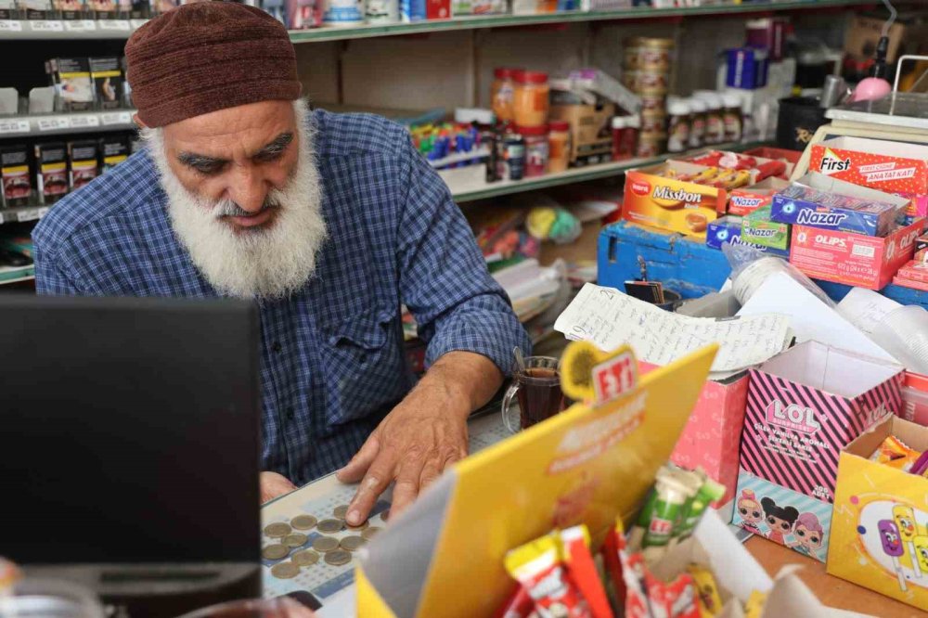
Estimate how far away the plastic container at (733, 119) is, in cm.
359.4
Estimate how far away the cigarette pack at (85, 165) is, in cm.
222.7
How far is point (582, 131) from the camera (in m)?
3.242
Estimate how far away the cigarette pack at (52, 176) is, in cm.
219.3
